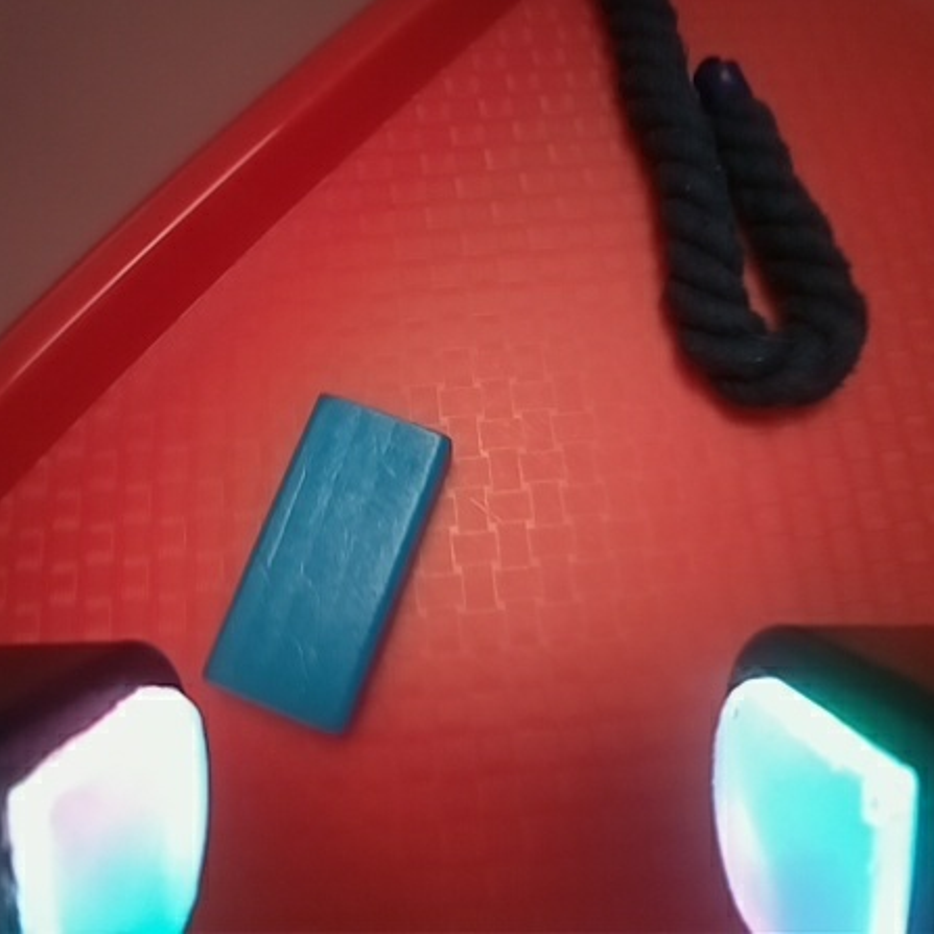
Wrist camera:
the blue block at (331, 561) span across = 3.0 cm
camera range to the blue block at (331, 561) = 13.8 cm
longest extent of the blue block at (331, 561) = 6.2 cm
